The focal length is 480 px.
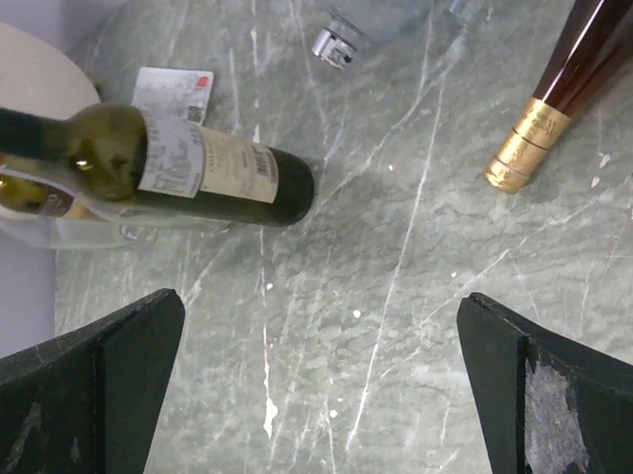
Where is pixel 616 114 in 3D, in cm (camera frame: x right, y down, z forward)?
(19.6, -8.0, 30.4)

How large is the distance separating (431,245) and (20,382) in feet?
1.099

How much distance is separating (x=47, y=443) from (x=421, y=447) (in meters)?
0.345

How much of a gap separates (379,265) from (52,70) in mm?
580

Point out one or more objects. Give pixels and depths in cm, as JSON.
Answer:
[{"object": "small white card", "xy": [173, 95], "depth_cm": 62.8}]

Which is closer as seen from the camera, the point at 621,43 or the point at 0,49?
the point at 621,43

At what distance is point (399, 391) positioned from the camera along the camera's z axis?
0.391 m

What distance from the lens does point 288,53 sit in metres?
0.505

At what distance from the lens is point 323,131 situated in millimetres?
466

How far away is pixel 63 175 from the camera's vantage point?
1.085 feet

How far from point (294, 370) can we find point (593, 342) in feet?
0.875

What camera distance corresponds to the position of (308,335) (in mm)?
457

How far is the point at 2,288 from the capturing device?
0.779 m

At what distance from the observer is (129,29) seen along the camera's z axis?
0.724 m

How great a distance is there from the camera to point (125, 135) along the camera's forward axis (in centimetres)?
32.8

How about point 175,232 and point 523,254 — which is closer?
point 523,254

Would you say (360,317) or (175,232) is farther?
(175,232)

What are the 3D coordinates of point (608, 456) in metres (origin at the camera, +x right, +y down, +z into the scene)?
(0.042, 0.032, 0.066)
